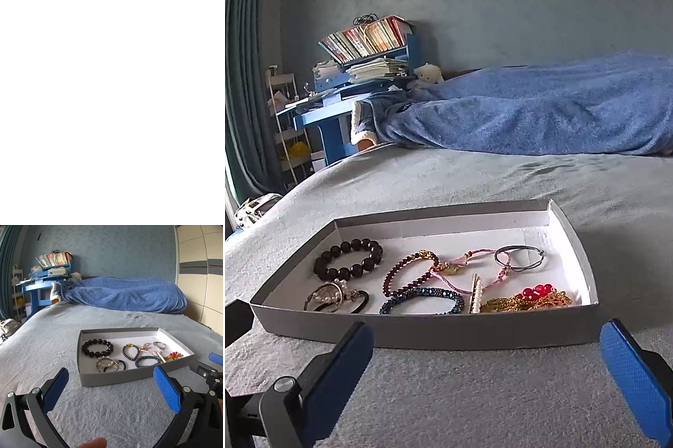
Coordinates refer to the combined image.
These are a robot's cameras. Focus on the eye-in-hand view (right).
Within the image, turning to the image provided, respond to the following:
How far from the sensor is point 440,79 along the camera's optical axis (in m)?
1.568

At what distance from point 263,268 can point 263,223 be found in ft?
0.744

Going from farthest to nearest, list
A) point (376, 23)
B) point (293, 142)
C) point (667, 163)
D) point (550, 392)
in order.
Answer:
point (293, 142)
point (376, 23)
point (667, 163)
point (550, 392)

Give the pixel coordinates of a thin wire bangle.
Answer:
(519, 257)

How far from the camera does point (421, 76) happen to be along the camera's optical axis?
1562mm

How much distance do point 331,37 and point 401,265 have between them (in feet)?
6.340

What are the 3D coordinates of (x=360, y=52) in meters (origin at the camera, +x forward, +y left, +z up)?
(1.528, 0.599, 1.102)

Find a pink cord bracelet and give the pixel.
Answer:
[468, 267]

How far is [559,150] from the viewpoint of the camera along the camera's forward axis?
824 millimetres

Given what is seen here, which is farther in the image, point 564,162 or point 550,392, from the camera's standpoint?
point 564,162

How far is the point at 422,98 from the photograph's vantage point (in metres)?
1.207

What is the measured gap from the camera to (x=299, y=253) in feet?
1.004

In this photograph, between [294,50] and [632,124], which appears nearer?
[632,124]

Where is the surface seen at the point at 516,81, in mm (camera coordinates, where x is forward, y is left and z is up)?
(1027, -256, 582)

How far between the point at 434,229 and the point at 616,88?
33.64 inches

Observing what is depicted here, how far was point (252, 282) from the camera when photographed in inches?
12.70

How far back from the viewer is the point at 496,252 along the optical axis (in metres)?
0.286

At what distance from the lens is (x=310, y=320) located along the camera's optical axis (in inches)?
7.75

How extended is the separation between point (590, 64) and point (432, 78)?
93.4cm
